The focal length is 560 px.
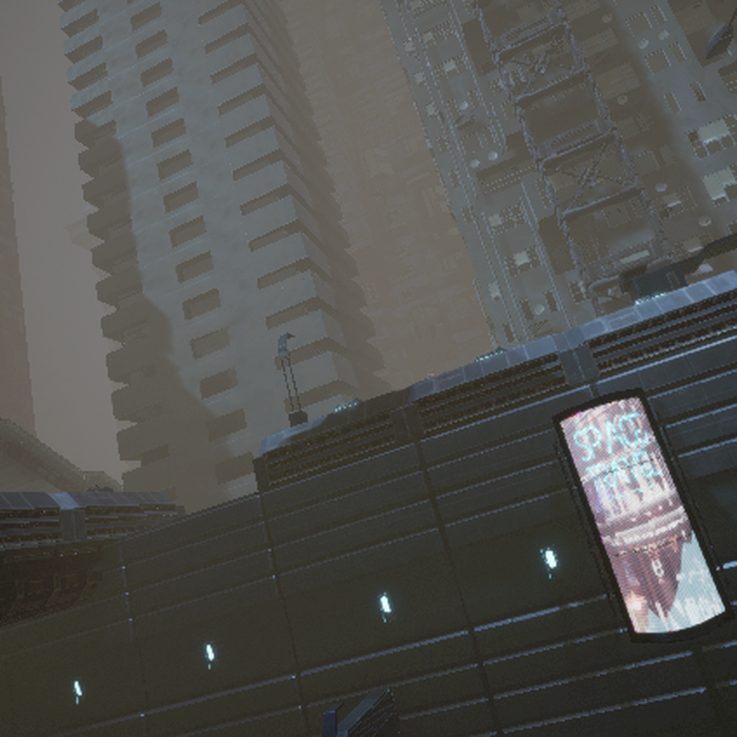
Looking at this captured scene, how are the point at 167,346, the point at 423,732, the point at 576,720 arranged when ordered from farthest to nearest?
the point at 167,346 > the point at 423,732 > the point at 576,720

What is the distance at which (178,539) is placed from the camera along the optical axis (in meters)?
20.8

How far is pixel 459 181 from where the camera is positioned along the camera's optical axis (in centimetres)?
3905

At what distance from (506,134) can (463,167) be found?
3446 millimetres

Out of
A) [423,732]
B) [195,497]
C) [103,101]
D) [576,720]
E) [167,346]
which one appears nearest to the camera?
[576,720]

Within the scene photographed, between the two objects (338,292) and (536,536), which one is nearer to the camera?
(536,536)

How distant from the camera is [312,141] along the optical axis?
2016 inches

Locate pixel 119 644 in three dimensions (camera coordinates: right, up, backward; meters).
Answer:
(-8.89, -9.98, -20.80)

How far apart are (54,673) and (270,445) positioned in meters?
11.8

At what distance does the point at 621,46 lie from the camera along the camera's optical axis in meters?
33.6

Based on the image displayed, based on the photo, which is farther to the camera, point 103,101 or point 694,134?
point 103,101

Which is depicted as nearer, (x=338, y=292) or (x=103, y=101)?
(x=338, y=292)

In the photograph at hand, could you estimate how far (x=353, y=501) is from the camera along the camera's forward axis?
18735 millimetres

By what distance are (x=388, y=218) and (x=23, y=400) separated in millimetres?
54022

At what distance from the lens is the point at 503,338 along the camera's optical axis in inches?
1398

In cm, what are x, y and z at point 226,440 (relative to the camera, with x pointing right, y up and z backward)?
(-917, -482, -3769)

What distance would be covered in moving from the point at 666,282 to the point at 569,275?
42.6 feet

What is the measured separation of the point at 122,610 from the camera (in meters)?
21.0

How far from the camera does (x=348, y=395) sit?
131 feet

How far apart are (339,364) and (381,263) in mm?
39020

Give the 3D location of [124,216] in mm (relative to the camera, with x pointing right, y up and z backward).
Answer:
(-18631, 11709, -45196)

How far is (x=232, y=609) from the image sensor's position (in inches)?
768

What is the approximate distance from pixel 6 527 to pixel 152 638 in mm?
6274
